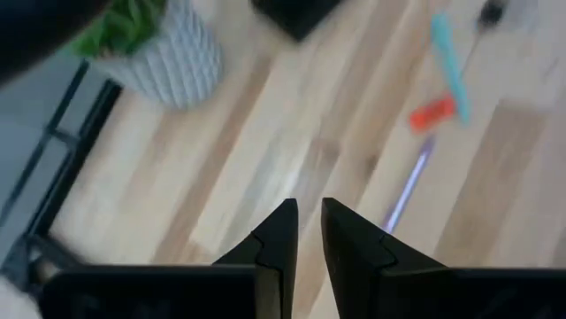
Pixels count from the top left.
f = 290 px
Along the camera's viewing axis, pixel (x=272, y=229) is 78 millimeters out.
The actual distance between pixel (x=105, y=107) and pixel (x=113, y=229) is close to 190 millimeters.
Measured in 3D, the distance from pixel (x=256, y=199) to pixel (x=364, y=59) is 220 millimeters.
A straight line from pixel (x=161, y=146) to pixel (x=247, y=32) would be 206 millimeters long.
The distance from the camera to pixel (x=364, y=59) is 355 millimeters.
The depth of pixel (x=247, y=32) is 412 millimeters.
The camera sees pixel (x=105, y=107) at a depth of 449 millimeters.
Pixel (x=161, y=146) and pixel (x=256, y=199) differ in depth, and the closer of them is pixel (x=256, y=199).
